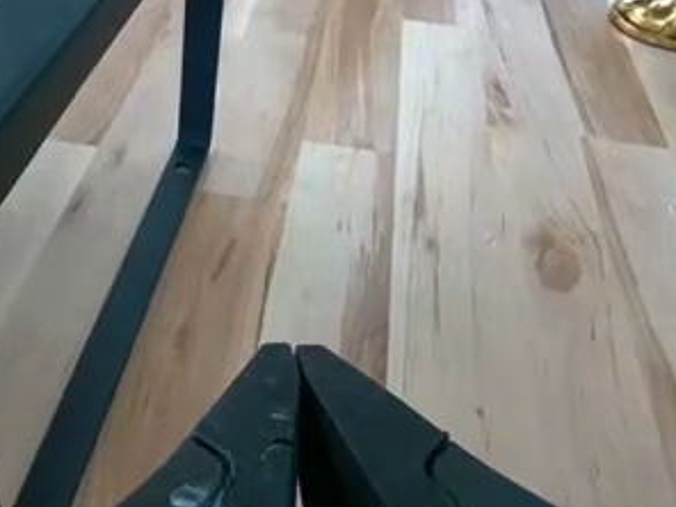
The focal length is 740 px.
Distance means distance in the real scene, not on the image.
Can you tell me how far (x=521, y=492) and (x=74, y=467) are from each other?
0.565 feet

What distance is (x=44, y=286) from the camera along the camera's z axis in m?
0.255

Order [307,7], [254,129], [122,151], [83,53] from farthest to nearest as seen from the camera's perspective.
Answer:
[307,7] > [254,129] > [122,151] > [83,53]

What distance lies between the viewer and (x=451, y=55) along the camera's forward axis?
0.428 metres

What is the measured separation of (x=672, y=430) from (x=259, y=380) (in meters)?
0.207

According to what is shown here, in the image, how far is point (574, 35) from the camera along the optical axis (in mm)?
468

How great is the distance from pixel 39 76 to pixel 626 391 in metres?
0.222

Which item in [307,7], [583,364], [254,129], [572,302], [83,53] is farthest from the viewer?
[307,7]

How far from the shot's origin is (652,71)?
447mm

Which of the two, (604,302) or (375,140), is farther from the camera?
(375,140)

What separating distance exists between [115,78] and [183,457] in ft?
1.076

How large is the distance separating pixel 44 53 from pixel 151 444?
137mm

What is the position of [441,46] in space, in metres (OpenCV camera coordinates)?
(0.057, -0.118, 0.436)

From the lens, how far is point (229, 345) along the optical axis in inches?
9.86

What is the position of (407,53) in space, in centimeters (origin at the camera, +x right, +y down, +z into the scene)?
(3.7, -11.1, 42.4)

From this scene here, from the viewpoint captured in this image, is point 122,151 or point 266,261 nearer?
point 266,261

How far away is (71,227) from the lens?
28.1 cm

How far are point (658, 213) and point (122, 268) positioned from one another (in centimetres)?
23.2

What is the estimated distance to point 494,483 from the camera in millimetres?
68

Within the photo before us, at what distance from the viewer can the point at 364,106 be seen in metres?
0.377

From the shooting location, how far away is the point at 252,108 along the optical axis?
0.361 meters

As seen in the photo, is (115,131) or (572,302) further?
(115,131)

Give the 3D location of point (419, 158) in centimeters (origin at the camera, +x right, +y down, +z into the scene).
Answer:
(3.6, -4.3, 34.9)
